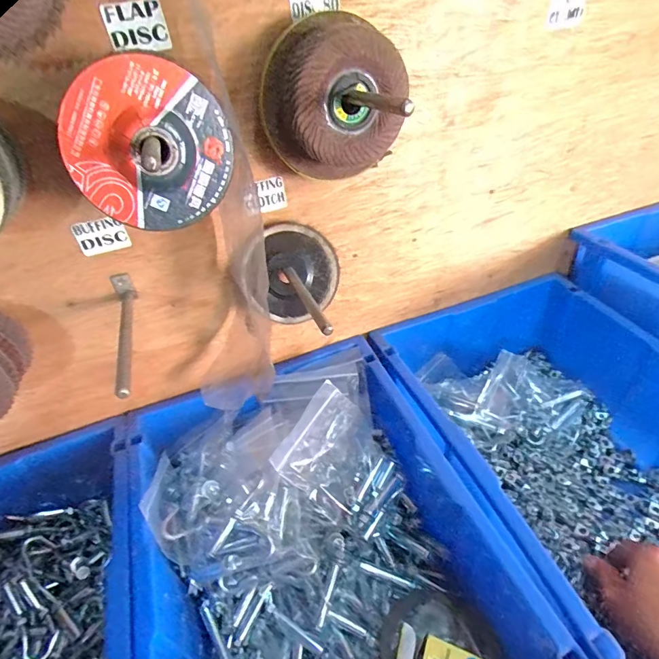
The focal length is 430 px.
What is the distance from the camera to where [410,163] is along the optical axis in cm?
43.6

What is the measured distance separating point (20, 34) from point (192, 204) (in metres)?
0.127

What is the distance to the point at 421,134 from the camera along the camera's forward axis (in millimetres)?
424

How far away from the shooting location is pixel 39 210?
327 mm

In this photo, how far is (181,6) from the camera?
0.301 meters

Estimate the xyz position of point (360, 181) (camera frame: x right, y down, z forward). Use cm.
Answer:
(3.0, -14.6, 42.2)

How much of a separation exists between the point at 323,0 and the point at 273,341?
1.074ft

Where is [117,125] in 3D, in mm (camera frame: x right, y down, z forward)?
(-121, -117, 246)

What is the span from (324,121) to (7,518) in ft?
1.736

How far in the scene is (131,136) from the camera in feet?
0.819

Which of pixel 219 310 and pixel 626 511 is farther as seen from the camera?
pixel 626 511

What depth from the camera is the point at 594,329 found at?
572 millimetres

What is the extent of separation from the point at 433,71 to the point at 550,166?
0.201 metres

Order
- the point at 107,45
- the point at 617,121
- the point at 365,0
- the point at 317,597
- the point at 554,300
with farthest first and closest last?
the point at 554,300 → the point at 617,121 → the point at 317,597 → the point at 365,0 → the point at 107,45

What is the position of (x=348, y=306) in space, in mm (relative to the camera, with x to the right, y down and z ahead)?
(23, -28, 517)

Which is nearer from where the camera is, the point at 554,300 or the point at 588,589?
the point at 588,589

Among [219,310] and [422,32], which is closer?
[422,32]

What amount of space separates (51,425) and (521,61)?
0.602 m

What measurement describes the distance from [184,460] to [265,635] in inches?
7.83

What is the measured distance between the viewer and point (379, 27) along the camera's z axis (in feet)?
1.163

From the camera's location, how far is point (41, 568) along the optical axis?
0.466m

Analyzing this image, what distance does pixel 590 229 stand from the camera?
57.3 cm

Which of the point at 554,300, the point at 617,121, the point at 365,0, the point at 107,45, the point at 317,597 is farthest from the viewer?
the point at 554,300
